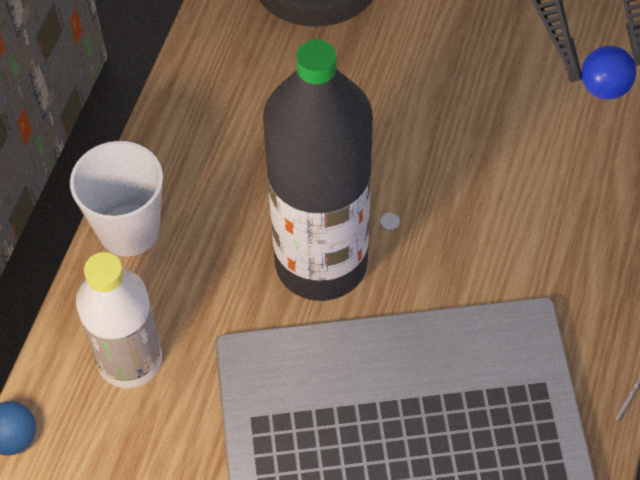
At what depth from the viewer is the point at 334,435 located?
47.79 inches

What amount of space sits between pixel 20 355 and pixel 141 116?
28.1 centimetres

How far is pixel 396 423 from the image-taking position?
3.999ft

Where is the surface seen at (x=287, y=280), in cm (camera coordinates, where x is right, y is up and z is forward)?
(-3.0, -3.7, 128.8)

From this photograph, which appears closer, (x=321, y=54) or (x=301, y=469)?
(x=321, y=54)

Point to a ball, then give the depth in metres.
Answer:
(608, 72), 1.086 metres

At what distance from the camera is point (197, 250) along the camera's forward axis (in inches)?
52.16

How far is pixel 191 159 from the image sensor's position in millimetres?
1377

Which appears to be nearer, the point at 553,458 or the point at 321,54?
the point at 321,54

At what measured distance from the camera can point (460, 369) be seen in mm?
1245

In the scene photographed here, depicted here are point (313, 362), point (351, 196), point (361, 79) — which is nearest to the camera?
point (351, 196)

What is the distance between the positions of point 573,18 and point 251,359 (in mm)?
515

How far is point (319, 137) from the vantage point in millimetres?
1084

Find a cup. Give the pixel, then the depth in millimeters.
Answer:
[120, 192], 1331 millimeters

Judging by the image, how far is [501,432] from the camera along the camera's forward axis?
1213 millimetres

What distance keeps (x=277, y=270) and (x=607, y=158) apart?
1.138ft

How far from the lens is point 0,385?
200.9cm

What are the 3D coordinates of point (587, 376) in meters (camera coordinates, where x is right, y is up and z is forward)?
(0.240, -0.123, 1.254)

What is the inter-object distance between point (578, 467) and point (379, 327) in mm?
215
